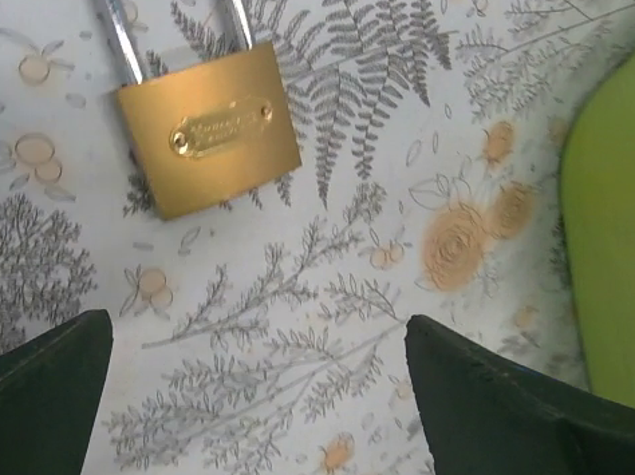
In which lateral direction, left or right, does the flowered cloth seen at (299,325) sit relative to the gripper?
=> Right!
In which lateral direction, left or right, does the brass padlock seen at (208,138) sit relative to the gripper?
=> Left!
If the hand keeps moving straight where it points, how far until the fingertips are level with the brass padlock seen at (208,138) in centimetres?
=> Approx. 6.1 centimeters.
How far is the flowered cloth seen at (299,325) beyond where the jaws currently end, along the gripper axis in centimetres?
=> I'd say 4.4 centimeters.
